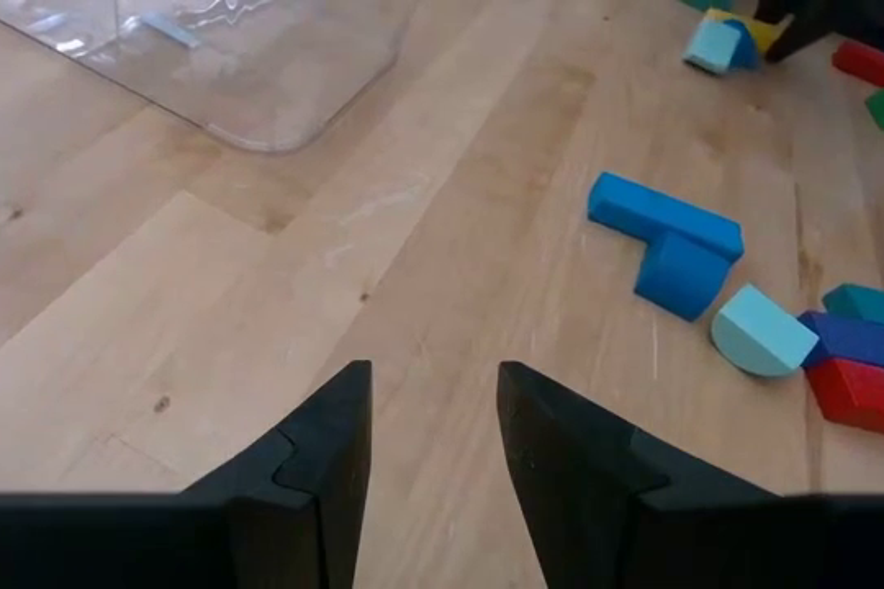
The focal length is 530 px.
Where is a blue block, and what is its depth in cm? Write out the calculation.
Pixel: (631, 206)
Endpoints: (592, 193), (743, 252)
Size in the image = sqrt((743 - 592)^2 + (252 - 193)^2) = 162 px
True size ≈ 7.7 cm
Distance from the camera = focal length * true size / size in the image = 530 * 7.7 / 162 = 25.2 cm
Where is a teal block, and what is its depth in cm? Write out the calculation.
Pixel: (762, 337)
Endpoints: (738, 365), (781, 310)
Size in the image = sqrt((781 - 738)^2 + (365 - 310)^2) = 70 px
True size ≈ 3.1 cm
Distance from the camera = focal length * true size / size in the image = 530 * 3.1 / 70 = 23.5 cm
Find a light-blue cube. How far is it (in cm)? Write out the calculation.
Pixel: (717, 38)
Endpoints: (693, 36), (732, 56)
Size in the image = sqrt((732 - 693)^2 + (56 - 36)^2) = 44 px
True size ≈ 3.2 cm
Distance from the camera = focal length * true size / size in the image = 530 * 3.2 / 44 = 38.5 cm
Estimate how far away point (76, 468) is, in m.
0.157
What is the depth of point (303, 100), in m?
0.277
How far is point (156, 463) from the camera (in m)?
0.163
